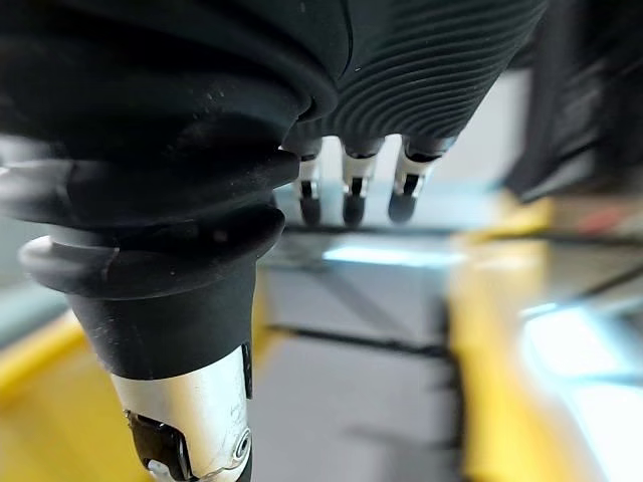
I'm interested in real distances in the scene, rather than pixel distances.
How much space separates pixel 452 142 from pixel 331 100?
0.079 meters

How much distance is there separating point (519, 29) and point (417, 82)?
22 millimetres

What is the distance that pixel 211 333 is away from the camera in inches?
2.82

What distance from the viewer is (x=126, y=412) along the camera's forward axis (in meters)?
0.079

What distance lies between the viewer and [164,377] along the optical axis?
71 millimetres

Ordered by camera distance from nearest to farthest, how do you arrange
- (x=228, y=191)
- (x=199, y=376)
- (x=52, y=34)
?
1. (x=52, y=34)
2. (x=228, y=191)
3. (x=199, y=376)

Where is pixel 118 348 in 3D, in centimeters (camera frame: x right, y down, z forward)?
(-4.3, 2.1, 6.7)

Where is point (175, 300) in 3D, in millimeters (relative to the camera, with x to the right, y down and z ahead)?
(-28, 10, 62)

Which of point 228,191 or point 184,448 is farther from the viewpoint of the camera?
point 184,448

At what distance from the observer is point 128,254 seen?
54 millimetres

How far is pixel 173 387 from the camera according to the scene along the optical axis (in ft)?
0.239

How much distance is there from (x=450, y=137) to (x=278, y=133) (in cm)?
7.8

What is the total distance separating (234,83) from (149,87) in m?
0.012

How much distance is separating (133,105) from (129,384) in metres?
0.063

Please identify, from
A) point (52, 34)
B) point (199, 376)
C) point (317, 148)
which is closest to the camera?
point (52, 34)

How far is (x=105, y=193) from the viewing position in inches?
1.77

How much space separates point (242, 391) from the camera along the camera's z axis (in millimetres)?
89

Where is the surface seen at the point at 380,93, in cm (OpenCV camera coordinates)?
(1.7, -4.0, 7.7)

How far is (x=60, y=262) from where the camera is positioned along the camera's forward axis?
0.180 ft

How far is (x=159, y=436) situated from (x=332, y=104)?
3.62 inches

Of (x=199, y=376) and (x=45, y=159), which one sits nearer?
(x=45, y=159)

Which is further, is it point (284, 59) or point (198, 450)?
point (198, 450)

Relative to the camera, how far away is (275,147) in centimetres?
6.2
